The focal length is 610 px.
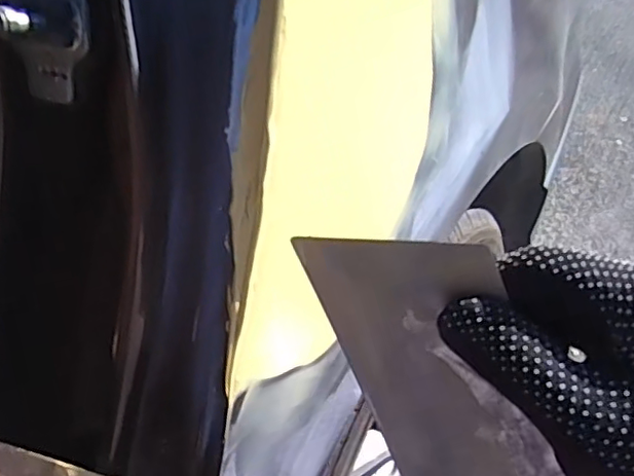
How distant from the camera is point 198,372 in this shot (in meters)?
0.304

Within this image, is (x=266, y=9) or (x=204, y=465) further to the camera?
(x=204, y=465)

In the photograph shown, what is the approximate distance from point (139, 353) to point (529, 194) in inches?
29.67

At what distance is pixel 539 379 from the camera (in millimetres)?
200

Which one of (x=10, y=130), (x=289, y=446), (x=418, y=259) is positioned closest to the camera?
(x=418, y=259)

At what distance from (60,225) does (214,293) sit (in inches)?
3.89

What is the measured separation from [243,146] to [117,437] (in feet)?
0.512

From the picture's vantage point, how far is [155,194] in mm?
275

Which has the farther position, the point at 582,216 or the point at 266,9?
the point at 582,216

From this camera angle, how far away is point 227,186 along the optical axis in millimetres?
283

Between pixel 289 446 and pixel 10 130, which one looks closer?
pixel 10 130

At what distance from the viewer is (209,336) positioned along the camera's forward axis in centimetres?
29.9

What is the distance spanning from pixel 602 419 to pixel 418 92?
24.0cm

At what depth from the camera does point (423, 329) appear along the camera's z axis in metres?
0.239

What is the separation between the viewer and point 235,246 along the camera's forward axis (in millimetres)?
291

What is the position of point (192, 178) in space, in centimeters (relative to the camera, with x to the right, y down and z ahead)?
(-5.6, -2.7, 27.9)

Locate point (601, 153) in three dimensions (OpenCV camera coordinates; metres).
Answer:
(0.941, -0.277, 2.012)

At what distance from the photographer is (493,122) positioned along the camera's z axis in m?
0.504

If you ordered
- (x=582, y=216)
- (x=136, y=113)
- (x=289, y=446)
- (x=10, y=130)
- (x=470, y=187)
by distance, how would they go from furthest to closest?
(x=582, y=216) > (x=470, y=187) > (x=289, y=446) > (x=10, y=130) > (x=136, y=113)

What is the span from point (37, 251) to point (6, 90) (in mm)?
83

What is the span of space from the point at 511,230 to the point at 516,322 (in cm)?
79.2

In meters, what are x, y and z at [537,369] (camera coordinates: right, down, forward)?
(0.074, 0.044, 0.201)

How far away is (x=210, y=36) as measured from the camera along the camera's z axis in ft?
0.872
